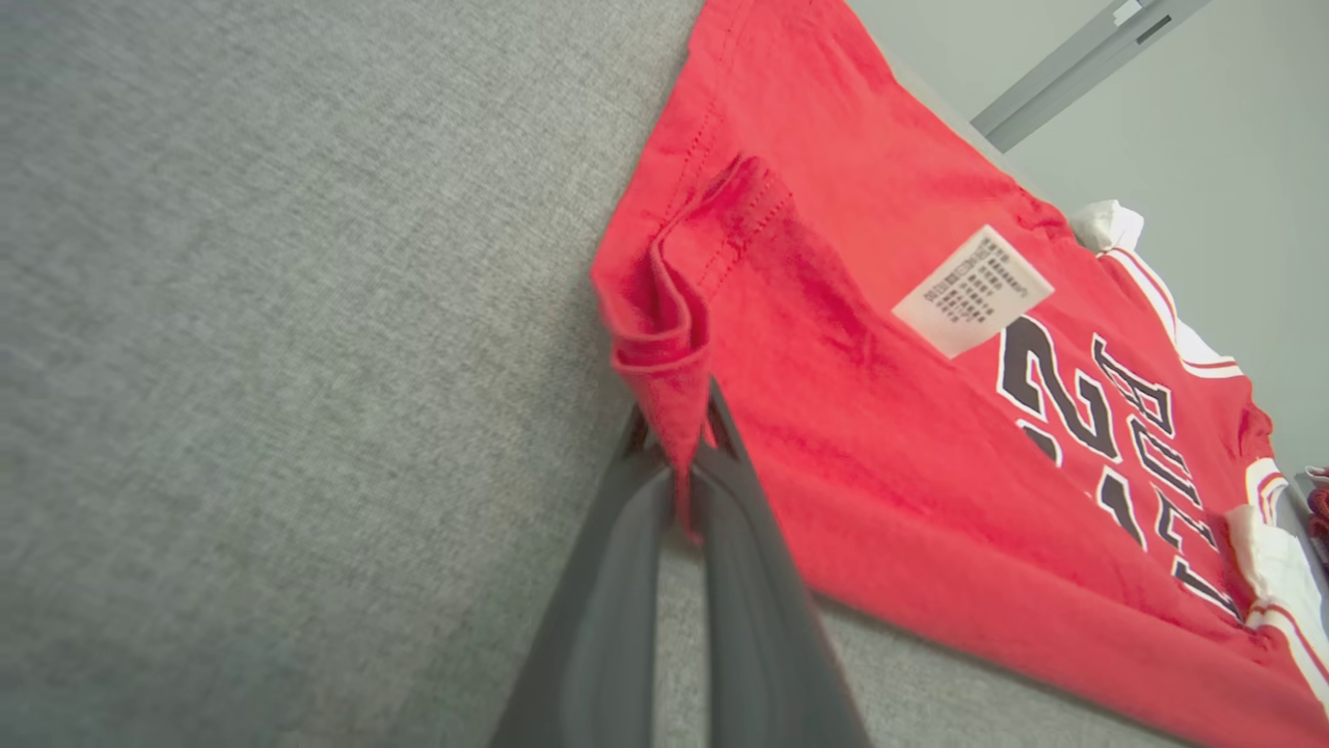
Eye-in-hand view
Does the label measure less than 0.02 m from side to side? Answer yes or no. no
